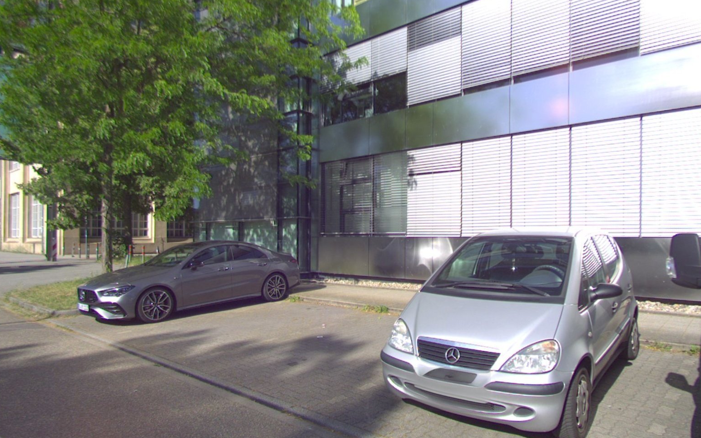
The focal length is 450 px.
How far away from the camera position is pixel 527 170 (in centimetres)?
970

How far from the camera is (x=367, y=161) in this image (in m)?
13.3

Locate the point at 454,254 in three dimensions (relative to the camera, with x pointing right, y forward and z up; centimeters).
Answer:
(108, 466, -36)

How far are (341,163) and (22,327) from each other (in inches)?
351

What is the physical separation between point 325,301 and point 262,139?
23.3 feet

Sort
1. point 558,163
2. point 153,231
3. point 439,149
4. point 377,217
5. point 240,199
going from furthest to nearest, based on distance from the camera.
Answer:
1. point 153,231
2. point 240,199
3. point 377,217
4. point 439,149
5. point 558,163

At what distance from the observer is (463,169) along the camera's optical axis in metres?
10.8

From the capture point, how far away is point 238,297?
959 cm

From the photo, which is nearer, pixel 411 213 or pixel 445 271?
pixel 445 271

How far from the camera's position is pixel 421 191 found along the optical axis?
11606 mm

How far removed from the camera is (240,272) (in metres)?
9.58

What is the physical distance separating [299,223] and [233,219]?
319 centimetres

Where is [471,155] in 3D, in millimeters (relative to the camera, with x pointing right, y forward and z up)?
(2861, 10698, 1454)

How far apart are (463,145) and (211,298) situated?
6642mm

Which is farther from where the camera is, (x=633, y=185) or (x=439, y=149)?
(x=439, y=149)

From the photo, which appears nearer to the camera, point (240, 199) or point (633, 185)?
point (633, 185)

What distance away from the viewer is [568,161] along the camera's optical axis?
9193 millimetres

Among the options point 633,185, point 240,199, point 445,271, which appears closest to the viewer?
point 445,271

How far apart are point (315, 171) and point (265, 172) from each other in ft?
5.49

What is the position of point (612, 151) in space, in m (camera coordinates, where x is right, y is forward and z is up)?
(5.08, 8.66, 1.28)

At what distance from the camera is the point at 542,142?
953cm

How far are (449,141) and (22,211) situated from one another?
36337 mm

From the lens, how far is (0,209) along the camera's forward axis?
43495 millimetres
